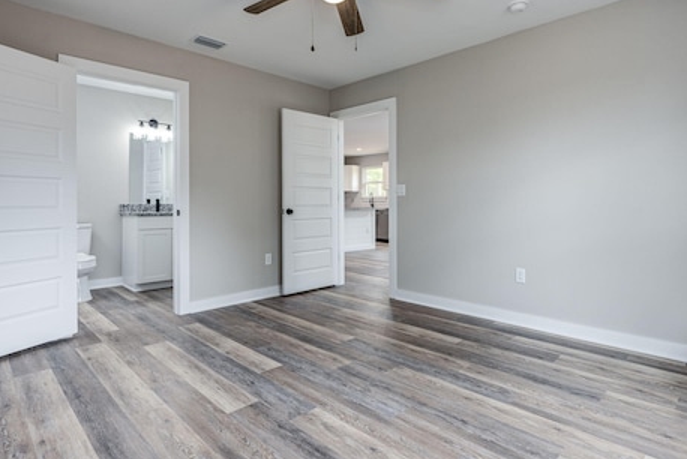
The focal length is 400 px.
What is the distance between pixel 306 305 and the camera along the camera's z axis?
162 inches

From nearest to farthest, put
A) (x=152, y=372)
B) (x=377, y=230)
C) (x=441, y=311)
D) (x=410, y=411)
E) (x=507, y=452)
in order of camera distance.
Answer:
(x=507, y=452) → (x=410, y=411) → (x=152, y=372) → (x=441, y=311) → (x=377, y=230)

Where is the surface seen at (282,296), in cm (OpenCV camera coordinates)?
(-69, 74, 450)

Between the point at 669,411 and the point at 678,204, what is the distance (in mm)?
1351

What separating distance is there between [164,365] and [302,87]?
340 centimetres

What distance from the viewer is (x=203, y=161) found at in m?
3.85

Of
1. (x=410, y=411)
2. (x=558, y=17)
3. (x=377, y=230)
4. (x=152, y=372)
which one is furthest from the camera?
(x=377, y=230)

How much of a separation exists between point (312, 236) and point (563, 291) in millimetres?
2596

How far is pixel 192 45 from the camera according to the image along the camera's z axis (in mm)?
3565

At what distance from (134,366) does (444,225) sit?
9.31 feet

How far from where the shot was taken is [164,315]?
12.2ft

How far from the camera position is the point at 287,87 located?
4.56m

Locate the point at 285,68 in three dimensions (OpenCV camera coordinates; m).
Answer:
(-0.63, -1.73, 4.22)

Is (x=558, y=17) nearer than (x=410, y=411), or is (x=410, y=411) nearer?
(x=410, y=411)

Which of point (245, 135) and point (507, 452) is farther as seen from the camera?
point (245, 135)

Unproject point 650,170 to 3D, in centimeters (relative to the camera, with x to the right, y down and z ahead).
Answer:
(209, -41, 278)

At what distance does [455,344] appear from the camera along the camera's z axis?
119 inches

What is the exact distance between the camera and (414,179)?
163 inches

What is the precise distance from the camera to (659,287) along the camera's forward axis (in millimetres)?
2791

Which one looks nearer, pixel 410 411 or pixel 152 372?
pixel 410 411

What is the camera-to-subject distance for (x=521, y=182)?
341 cm

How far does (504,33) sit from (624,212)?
1.72 metres

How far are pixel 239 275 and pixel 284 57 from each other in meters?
2.26
